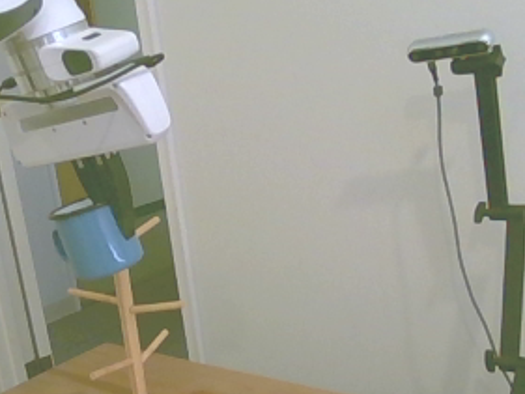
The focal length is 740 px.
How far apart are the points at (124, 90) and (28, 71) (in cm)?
9.8
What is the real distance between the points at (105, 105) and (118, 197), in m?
0.10
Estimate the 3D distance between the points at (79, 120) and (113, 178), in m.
0.07
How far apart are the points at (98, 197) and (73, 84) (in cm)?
13.0
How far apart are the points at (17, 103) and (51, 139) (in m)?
0.05
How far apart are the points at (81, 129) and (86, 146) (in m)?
0.02
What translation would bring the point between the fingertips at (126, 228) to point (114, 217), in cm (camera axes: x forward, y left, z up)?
-1.6, 1.0, 1.1
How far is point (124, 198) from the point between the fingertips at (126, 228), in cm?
3.7
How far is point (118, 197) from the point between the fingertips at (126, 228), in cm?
4.4
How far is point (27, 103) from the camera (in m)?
0.76
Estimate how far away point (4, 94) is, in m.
0.79
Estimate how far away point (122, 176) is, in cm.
77.7
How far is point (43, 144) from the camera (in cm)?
77.8
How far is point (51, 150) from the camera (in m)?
0.78
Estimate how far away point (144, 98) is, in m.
0.69
